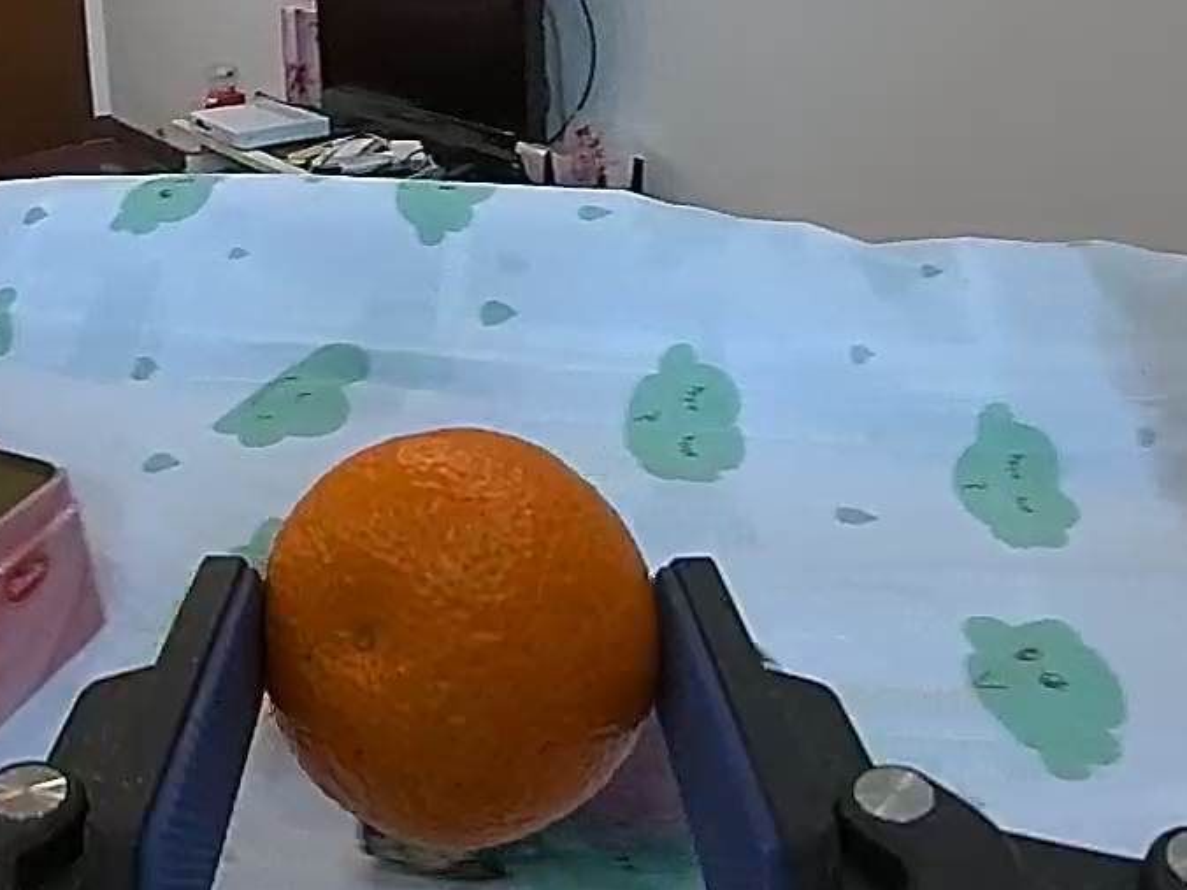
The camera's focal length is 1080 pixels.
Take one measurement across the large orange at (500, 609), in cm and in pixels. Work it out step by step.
Real span ≈ 4.3 cm
Endpoints: (290, 742), (627, 530)
Span in pixels = √((627 − 290)² + (742 − 530)²) = 398 px
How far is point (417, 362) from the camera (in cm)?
41.8
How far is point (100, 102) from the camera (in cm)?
436.8
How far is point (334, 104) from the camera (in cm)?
240.4
